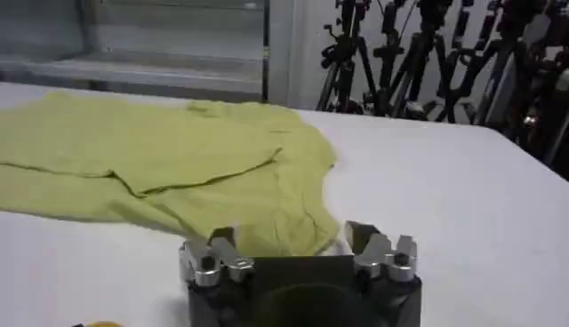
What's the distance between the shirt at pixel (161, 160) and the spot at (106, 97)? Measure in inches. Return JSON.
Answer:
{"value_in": 12.0}
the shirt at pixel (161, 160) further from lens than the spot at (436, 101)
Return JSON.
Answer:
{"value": false}
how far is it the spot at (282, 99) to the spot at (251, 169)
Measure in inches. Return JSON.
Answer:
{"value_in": 40.2}
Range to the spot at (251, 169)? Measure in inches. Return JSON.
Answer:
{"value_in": 13.3}
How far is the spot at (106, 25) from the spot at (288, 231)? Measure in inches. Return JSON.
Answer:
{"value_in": 60.6}
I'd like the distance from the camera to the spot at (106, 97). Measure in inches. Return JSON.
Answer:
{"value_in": 21.5}
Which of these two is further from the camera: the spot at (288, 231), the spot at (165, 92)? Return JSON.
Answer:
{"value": "spot at (165, 92)"}
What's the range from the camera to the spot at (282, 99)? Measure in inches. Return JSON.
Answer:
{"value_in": 51.6}
